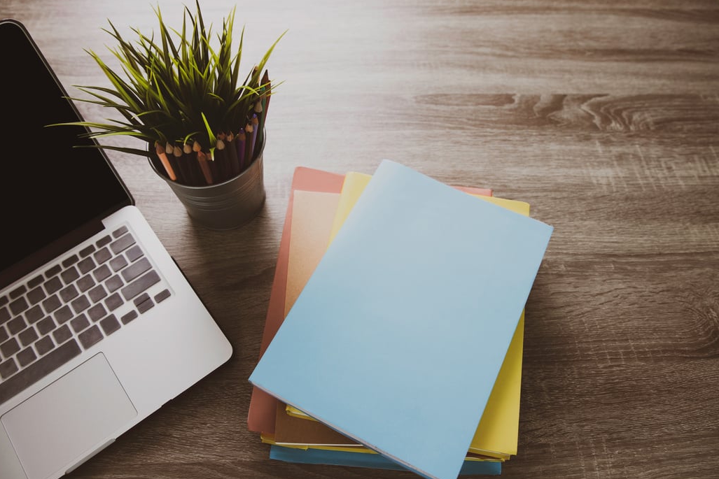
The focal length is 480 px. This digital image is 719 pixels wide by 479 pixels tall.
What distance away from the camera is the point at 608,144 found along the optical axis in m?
0.71

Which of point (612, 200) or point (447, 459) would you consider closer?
point (447, 459)

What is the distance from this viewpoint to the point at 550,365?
1.86 ft

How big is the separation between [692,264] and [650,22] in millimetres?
450

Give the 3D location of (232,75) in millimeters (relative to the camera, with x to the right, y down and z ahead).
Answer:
(-126, -162, 472)

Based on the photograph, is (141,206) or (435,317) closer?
(435,317)

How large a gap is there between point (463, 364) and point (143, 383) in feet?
1.15

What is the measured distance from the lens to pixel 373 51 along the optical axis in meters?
0.77

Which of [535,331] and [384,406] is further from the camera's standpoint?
[535,331]

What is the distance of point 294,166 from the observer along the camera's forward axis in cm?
68

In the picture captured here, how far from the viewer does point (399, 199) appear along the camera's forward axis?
1.93 feet

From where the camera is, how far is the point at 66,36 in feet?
2.51

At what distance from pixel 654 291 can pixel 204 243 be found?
586 millimetres

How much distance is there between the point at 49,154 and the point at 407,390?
46 cm

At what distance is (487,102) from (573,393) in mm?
435

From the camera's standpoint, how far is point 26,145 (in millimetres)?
517

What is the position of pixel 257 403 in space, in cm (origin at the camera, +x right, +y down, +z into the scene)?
(-11, 18, 52)

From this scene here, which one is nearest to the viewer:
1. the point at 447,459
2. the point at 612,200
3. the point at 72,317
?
the point at 447,459

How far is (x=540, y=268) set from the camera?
0.63 meters

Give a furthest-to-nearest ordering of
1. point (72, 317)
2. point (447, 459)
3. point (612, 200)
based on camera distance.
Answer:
point (612, 200) > point (72, 317) > point (447, 459)

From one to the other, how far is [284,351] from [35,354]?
0.28 meters

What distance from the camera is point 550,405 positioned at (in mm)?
546

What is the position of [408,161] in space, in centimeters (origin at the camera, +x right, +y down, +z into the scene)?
(7, -11, 69)
